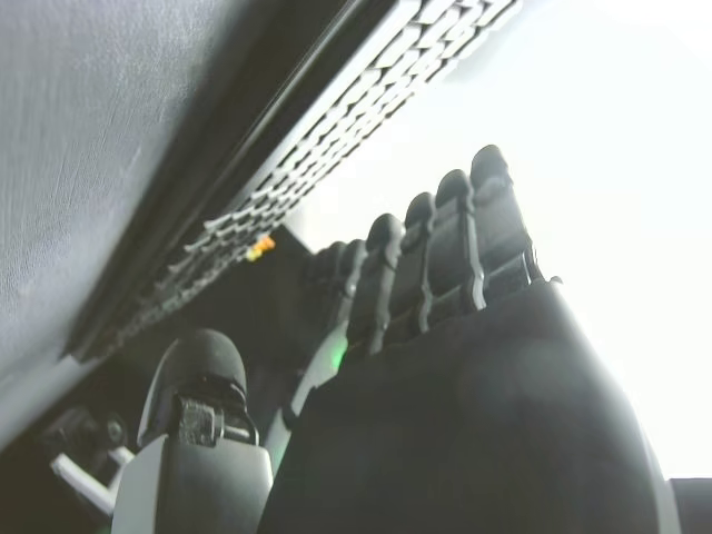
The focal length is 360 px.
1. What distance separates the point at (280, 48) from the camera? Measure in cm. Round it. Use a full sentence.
The camera is separated from the point at (280, 48) by 10 cm.
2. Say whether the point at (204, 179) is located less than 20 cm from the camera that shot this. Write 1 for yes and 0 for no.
1
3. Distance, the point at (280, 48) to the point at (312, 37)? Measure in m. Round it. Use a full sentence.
The 3D distance between the point at (280, 48) and the point at (312, 37) comes to 0.01 m.
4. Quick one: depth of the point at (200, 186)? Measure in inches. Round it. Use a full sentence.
In this image, the depth of the point at (200, 186) is roughly 5 in.
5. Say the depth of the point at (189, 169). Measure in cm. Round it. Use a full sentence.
From the lens, the point at (189, 169) is about 14 cm away.
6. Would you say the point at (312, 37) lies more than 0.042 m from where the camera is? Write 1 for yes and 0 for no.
1
